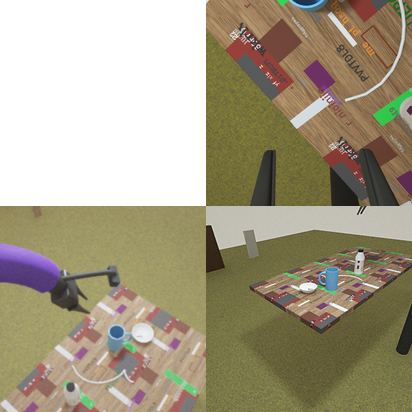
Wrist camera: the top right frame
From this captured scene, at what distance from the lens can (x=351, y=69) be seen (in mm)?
457

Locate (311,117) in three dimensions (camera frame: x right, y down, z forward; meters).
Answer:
(0.004, 0.028, 0.489)

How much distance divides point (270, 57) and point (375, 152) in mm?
274

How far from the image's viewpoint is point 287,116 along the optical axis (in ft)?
1.611

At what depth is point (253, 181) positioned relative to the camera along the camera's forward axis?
133.8 centimetres

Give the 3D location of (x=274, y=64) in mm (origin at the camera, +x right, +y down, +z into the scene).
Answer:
(-64, -71, 461)

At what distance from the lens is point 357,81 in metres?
0.463

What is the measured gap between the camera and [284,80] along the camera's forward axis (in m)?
0.470

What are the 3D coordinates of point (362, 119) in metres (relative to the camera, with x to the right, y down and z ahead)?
(0.101, 0.031, 0.485)

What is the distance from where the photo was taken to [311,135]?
50.0 centimetres

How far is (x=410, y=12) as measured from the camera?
42.5 centimetres

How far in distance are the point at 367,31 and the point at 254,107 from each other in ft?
2.840

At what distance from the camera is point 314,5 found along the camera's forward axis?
0.329m

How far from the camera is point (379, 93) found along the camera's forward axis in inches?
18.42
